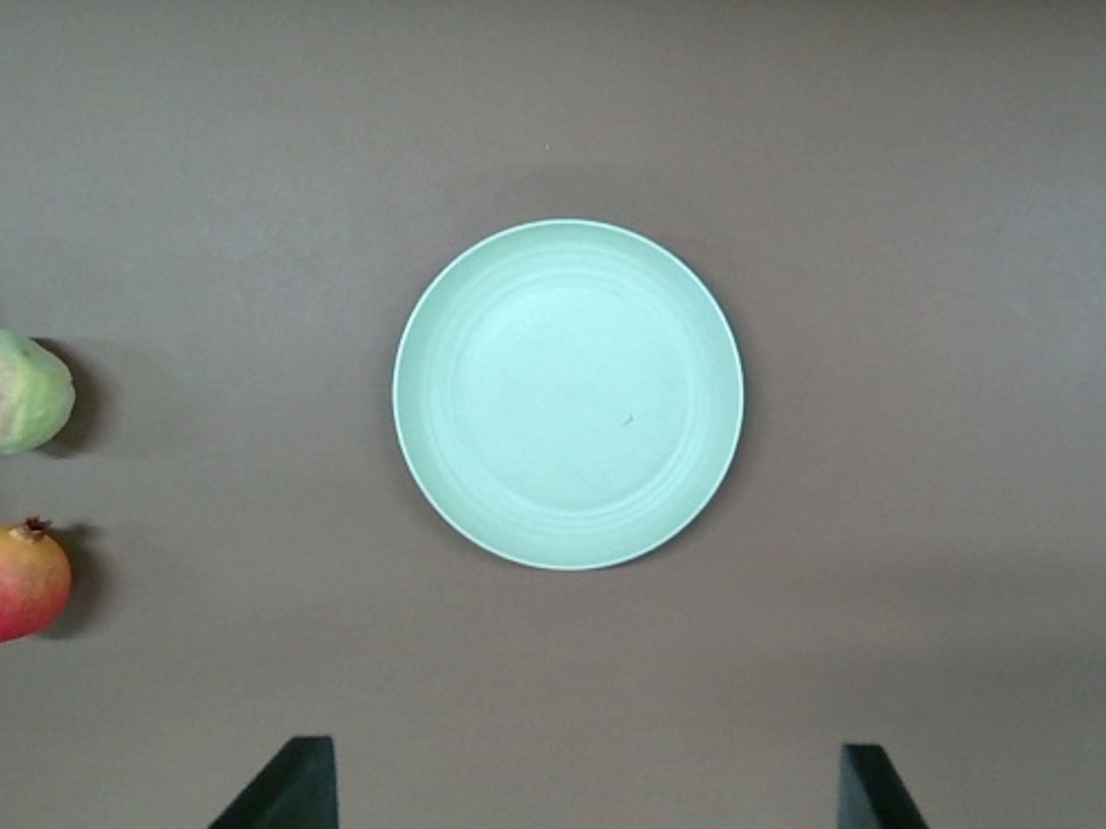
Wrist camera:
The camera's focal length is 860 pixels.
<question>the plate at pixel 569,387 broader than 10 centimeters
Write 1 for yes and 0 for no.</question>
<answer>1</answer>
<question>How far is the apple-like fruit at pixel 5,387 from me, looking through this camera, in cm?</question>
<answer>51.8</answer>
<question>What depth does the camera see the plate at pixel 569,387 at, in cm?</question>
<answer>56.6</answer>
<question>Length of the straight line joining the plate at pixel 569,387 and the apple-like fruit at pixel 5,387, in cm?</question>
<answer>34.4</answer>
